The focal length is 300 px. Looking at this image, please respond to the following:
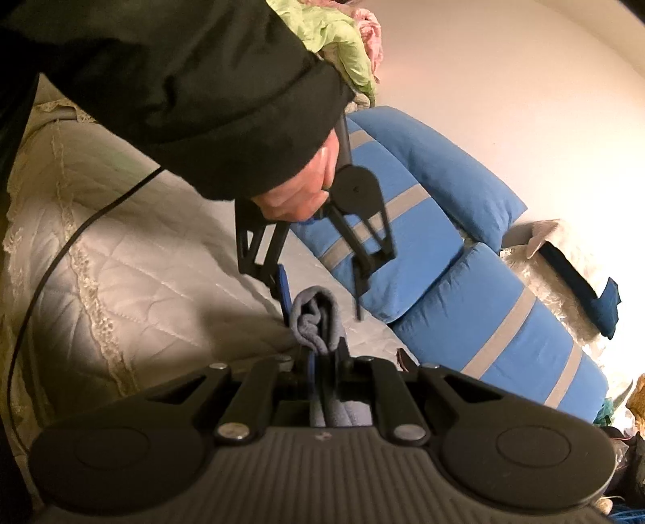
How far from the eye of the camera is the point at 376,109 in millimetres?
934

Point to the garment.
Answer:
[315, 315]

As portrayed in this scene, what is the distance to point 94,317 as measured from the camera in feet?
0.466

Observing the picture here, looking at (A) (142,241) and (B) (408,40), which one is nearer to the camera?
(A) (142,241)

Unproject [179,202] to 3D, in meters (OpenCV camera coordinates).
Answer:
(-0.176, -0.087, 0.340)

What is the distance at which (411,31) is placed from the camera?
1027 millimetres

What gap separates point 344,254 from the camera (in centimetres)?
65.9

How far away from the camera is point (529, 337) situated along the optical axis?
53.7cm

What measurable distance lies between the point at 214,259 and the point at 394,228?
1.524 ft

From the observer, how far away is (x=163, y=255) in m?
0.227

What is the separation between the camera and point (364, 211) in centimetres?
22.5

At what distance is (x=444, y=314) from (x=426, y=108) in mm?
868

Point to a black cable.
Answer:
[65,250]

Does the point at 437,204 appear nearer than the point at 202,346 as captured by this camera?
No

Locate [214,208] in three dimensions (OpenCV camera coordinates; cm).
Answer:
(-16.2, -9.7, 43.1)

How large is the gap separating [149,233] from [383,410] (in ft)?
0.808

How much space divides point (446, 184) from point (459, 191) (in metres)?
0.042

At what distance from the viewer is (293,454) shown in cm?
4.9

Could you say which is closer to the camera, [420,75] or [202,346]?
[202,346]

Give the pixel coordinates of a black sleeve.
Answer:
(182, 81)
